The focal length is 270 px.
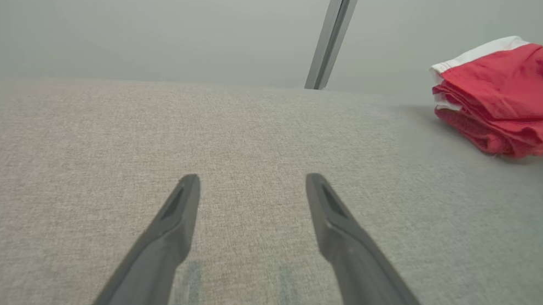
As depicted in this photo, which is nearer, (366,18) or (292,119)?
(292,119)

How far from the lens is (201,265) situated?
13.4 cm

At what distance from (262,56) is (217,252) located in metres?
0.545

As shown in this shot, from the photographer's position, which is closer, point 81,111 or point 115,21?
point 81,111

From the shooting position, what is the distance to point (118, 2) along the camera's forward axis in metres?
0.471

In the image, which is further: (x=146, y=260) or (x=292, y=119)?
(x=292, y=119)

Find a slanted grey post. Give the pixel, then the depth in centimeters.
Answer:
(338, 19), 62.5 centimeters

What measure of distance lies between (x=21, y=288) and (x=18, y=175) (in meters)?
0.083

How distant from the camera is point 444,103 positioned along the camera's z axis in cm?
32.1

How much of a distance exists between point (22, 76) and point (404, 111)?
67.9 centimetres

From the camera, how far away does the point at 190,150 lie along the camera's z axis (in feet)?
0.673

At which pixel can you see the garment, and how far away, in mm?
[500, 97], 276 mm

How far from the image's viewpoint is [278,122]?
26.8cm

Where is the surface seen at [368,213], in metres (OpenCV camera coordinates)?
(0.066, 0.042, 0.183)

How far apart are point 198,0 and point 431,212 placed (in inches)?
20.61

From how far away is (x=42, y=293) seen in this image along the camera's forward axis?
4.28 inches

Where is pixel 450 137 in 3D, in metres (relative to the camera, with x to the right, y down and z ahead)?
(0.204, -0.017, 0.313)

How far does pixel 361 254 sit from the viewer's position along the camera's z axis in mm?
69

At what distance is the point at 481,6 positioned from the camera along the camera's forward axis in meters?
0.691
